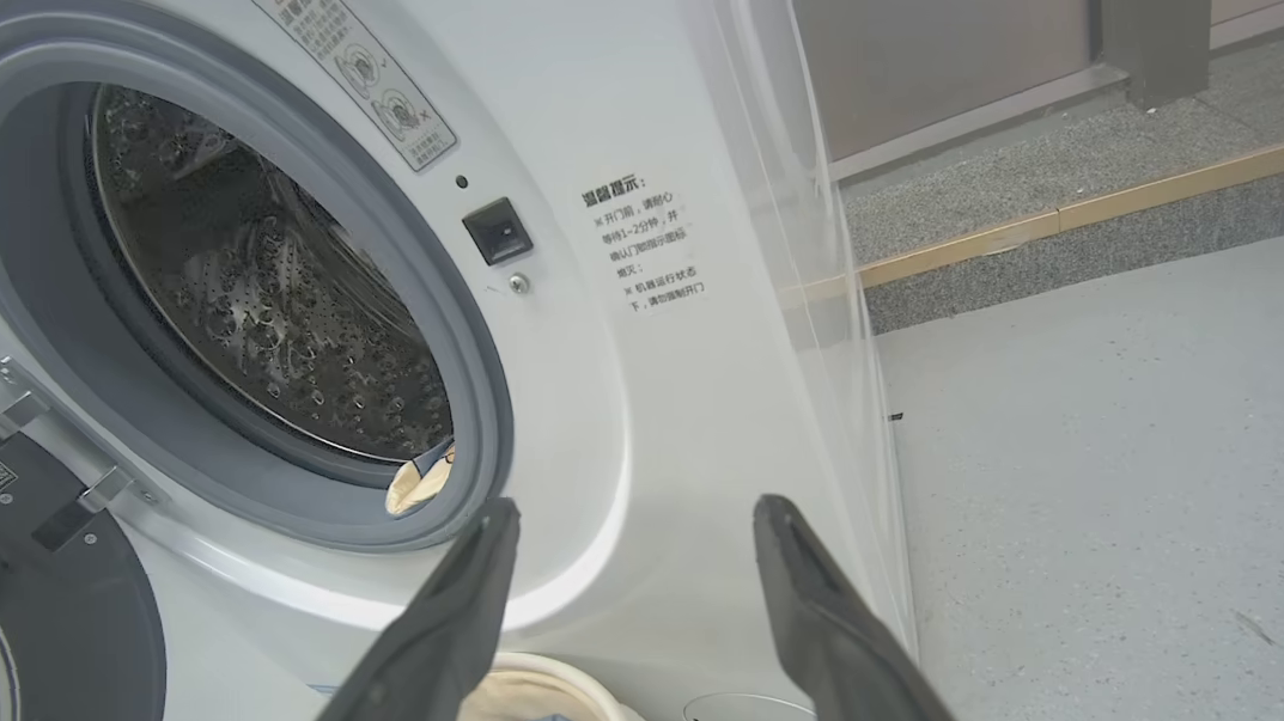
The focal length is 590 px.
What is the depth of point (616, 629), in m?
0.38
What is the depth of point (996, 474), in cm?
61.6
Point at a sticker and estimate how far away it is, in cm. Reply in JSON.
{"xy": [637, 213], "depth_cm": 20.0}
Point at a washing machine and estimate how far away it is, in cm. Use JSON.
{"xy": [312, 246], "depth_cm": 62.5}
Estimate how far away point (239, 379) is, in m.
0.47
